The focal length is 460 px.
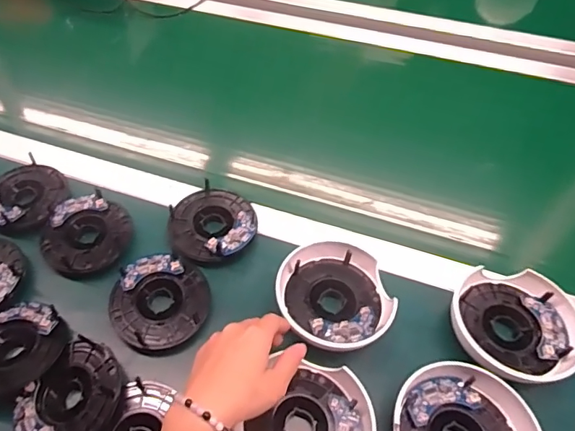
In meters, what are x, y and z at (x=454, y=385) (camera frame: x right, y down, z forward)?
(0.149, 0.154, 0.440)

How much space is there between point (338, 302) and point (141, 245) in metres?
0.245

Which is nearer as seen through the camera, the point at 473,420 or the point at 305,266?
the point at 473,420

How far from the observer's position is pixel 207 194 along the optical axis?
565mm

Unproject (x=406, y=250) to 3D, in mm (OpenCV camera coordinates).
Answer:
(128, 39, 525)

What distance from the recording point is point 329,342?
1.486ft

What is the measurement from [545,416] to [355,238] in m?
0.243

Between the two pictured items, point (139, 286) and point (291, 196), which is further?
point (291, 196)

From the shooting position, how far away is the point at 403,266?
507 millimetres

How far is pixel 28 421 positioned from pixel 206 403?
0.618 ft

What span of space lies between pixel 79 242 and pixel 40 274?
5.6 centimetres

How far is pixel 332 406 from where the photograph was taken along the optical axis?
416 millimetres

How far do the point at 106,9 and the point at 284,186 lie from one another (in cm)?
57.8

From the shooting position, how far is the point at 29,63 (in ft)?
3.718

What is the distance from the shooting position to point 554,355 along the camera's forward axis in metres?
0.464

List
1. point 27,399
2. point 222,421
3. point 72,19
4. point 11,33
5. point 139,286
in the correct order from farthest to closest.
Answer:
point 11,33 → point 72,19 → point 139,286 → point 27,399 → point 222,421

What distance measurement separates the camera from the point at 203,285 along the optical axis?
0.488 meters

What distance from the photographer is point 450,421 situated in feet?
1.409

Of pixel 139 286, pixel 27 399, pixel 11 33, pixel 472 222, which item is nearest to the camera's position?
pixel 27 399

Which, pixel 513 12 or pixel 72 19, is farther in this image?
pixel 513 12

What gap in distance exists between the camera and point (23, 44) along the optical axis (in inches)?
42.66

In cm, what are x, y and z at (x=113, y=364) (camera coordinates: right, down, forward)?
(-16.2, 13.9, 41.6)

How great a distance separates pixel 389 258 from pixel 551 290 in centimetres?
15.7
